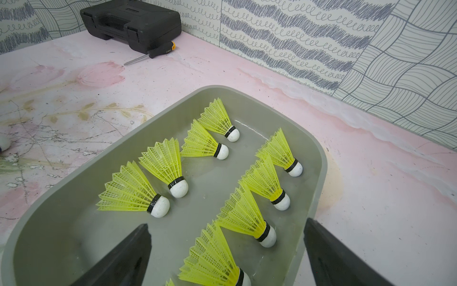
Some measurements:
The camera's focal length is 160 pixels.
State the gripper-frame displacement from the fingertips to the shallow grey plastic storage box near (64, 234). Answer in cm. No need to be exact. -> Left 20 cm / down 10 cm / forward 6 cm.
